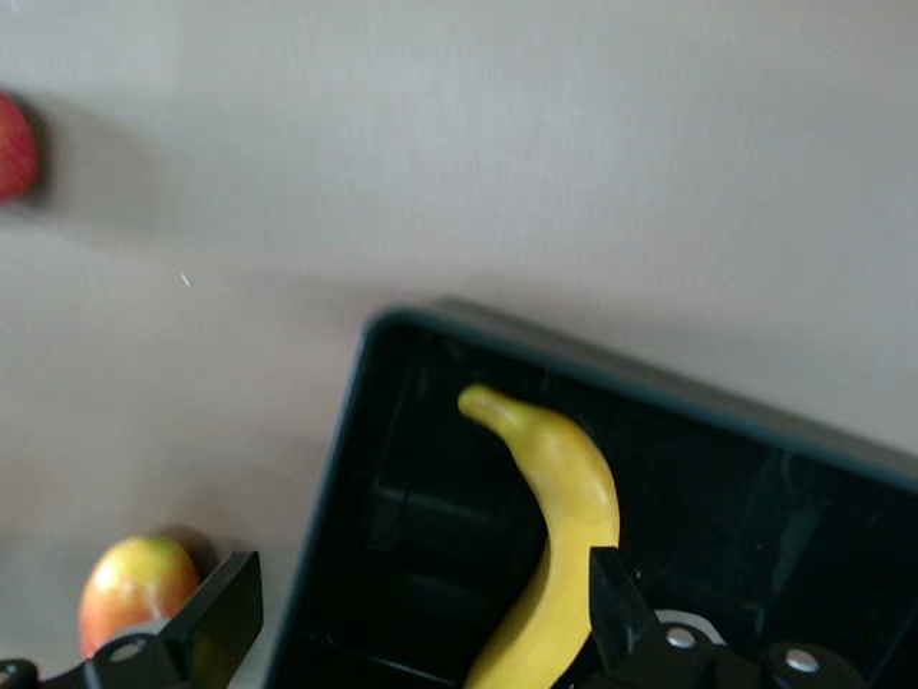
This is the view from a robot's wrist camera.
**If the banana located at (x=537, y=642) were turned to face toward the apple located at (x=145, y=577), which way would it face in the image, left or right?**
left

**Suppose the gripper grabbed at its current spot and missed the apple located at (x=145, y=577); from the camera's view, was the apple located at (x=145, y=577) to the left or right of the miss?**
left

**If I draw an arrow from the gripper to the banana located at (x=537, y=642), does it point right or left?**
right

